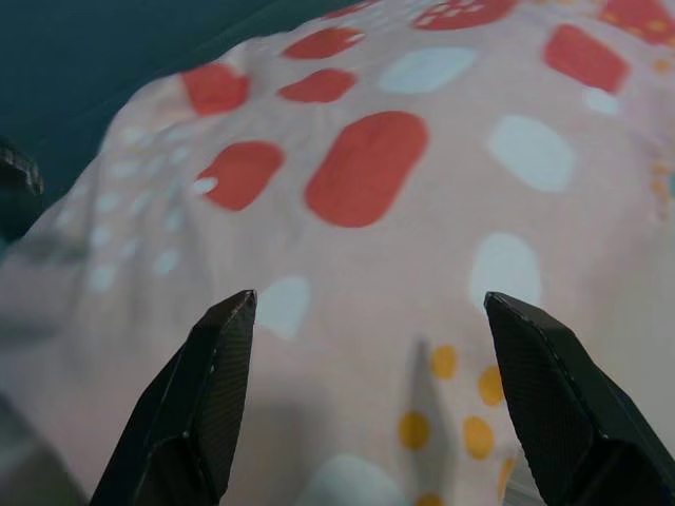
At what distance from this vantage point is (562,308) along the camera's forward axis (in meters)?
0.171

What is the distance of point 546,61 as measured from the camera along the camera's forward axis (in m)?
0.241

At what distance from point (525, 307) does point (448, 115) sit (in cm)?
14.2

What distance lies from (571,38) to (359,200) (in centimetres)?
18.0

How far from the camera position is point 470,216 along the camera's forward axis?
0.602ft

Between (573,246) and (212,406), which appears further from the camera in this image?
(573,246)

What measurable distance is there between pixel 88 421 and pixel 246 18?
1.410ft

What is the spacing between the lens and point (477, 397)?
149 millimetres

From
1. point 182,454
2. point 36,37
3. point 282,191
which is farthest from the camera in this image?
point 36,37

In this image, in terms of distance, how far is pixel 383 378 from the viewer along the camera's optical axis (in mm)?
153

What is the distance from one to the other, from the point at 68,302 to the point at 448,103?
0.688ft

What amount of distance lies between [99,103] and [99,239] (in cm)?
19.5

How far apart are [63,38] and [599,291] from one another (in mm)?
386

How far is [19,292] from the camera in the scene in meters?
0.215

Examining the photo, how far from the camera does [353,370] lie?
15.6 centimetres

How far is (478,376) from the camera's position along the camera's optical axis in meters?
0.153

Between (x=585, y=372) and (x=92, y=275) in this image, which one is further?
(x=92, y=275)

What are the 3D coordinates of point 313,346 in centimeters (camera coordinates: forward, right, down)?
(16.3, -0.9, 3.7)

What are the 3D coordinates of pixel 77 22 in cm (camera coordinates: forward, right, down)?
(32.5, -19.7, -17.1)

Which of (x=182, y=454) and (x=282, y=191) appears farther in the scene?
(x=282, y=191)

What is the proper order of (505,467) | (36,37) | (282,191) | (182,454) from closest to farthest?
(182,454) → (505,467) → (282,191) → (36,37)

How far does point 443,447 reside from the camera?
0.469 ft

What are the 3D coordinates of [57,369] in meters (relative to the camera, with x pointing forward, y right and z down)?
(0.185, -0.121, 0.052)
